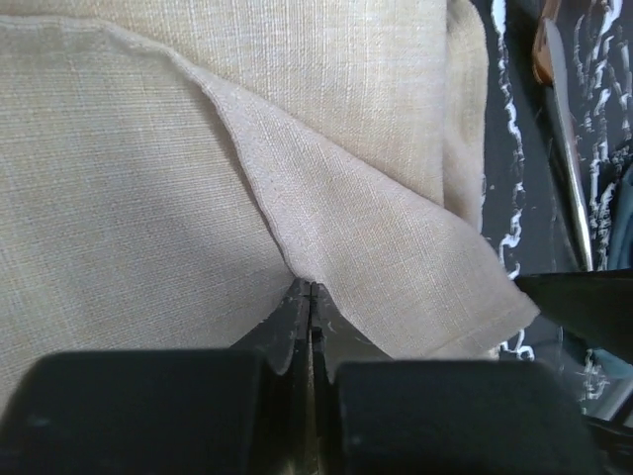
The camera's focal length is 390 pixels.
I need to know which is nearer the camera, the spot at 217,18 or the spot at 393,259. the spot at 217,18
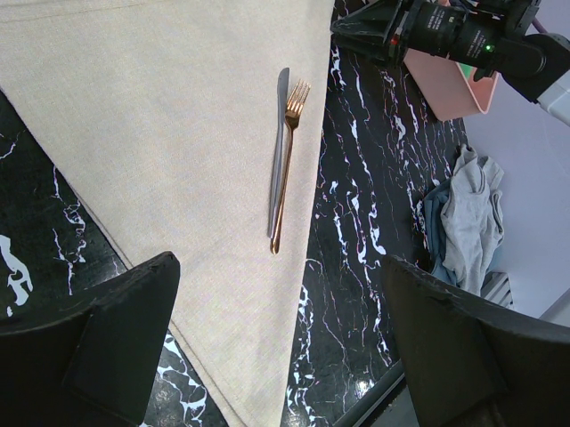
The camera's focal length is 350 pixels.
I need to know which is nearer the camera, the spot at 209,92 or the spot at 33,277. the spot at 33,277
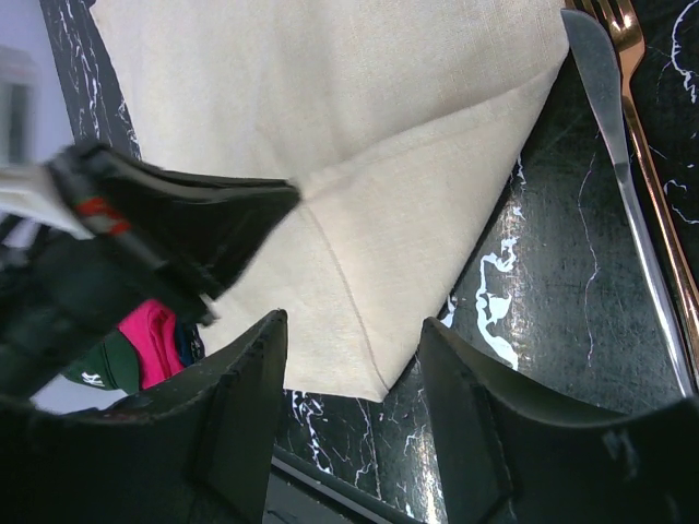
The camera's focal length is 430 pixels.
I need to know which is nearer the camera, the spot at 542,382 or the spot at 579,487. the spot at 579,487
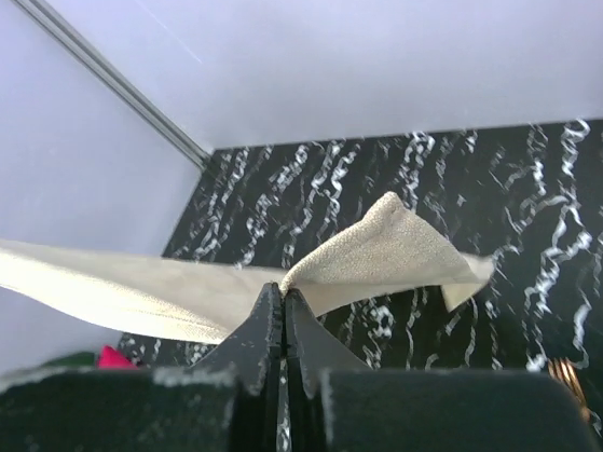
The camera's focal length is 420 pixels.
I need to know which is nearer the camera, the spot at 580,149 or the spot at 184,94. the spot at 580,149
